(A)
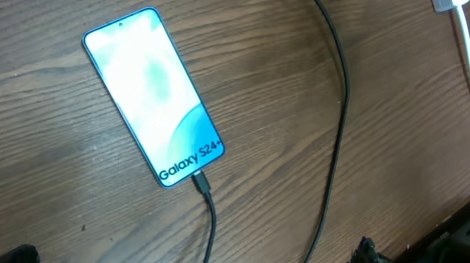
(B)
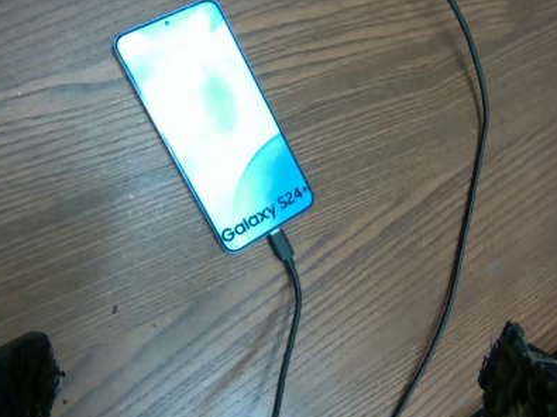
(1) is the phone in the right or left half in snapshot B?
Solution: Left
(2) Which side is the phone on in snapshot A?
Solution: Left
